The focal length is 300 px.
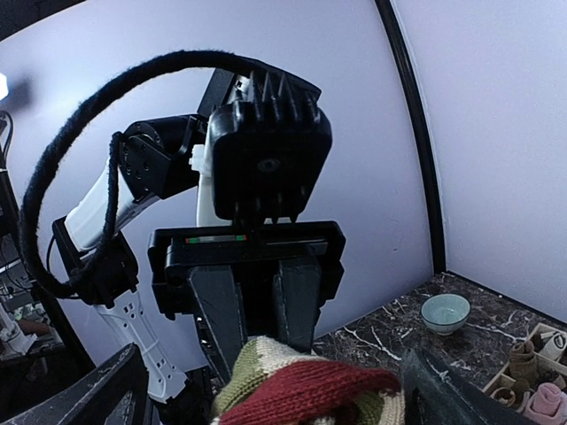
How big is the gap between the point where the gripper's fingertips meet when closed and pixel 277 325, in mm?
30

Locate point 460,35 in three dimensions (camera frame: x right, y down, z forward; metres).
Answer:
(0.411, -0.394, 0.508)

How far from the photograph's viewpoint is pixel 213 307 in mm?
120

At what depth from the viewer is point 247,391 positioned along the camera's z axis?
6.9 centimetres

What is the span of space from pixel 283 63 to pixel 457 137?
0.459m

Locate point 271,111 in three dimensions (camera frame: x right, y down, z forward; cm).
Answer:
(-0.1, -2.9, 8.4)

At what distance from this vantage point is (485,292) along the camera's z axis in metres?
0.625

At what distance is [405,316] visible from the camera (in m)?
0.671

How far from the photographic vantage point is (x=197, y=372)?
2.209 ft

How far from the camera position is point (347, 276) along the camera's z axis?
758mm

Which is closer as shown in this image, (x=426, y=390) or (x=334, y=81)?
(x=426, y=390)

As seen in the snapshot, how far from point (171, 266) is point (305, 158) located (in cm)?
7.8

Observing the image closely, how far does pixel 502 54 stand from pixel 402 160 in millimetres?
391

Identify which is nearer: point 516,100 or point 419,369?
point 419,369

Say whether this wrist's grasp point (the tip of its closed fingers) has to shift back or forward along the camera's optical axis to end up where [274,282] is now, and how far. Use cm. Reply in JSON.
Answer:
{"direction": "forward", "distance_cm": 3.9}

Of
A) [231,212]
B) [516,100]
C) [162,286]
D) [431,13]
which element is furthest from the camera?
[431,13]

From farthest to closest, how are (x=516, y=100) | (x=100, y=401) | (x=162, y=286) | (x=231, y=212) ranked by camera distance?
(x=516, y=100) > (x=162, y=286) > (x=231, y=212) > (x=100, y=401)

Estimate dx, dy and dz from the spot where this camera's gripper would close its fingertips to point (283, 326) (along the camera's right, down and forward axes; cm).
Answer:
(0.3, -0.5, 2.7)

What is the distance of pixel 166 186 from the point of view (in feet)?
0.728

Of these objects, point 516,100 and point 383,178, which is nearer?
point 516,100

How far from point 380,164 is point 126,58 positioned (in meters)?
0.654

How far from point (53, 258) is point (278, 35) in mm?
718

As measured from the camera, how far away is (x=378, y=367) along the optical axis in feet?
1.785

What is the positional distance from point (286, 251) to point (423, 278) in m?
0.851

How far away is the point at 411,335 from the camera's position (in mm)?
600

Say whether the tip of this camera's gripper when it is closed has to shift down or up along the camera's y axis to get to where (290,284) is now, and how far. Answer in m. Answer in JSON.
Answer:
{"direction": "up", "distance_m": 0.021}

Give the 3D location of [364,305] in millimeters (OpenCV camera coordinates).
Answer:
(246, 255, 785)
